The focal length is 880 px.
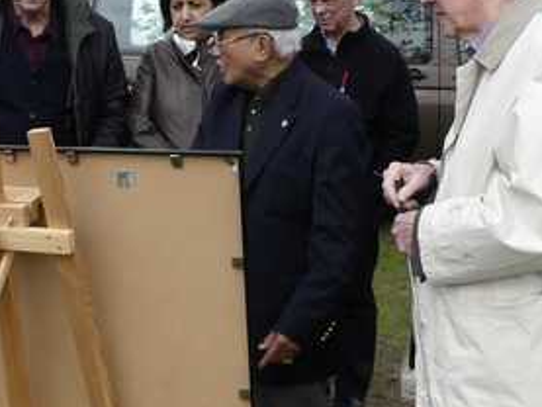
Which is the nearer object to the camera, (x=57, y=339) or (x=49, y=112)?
(x=57, y=339)

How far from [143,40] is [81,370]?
14.9 ft

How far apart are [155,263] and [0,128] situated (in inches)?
53.4

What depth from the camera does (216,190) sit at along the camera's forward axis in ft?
5.61

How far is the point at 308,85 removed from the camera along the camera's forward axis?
2231mm

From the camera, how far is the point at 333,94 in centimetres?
222

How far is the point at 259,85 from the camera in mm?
2278

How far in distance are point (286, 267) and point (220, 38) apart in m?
0.61

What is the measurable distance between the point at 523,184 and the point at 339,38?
6.89ft

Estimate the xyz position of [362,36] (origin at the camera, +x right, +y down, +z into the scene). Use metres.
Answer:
(0.37, -0.68, 3.53)

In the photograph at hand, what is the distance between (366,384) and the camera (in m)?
3.76

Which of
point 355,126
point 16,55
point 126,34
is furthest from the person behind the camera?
point 126,34

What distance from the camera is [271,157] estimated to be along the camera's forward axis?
2.21 meters

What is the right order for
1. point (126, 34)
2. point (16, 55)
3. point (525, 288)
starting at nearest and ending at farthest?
point (525, 288)
point (16, 55)
point (126, 34)

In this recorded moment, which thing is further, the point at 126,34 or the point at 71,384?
the point at 126,34

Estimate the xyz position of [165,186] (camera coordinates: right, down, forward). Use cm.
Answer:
(-21, -3, 174)

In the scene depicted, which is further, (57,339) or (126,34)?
(126,34)

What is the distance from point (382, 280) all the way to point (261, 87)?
3271 millimetres

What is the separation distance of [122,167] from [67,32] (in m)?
1.33

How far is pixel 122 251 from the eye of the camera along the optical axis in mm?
1810

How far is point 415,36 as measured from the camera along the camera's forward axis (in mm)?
6147

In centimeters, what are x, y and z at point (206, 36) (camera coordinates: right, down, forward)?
(-23, -58, 302)

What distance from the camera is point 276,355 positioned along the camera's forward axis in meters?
2.23
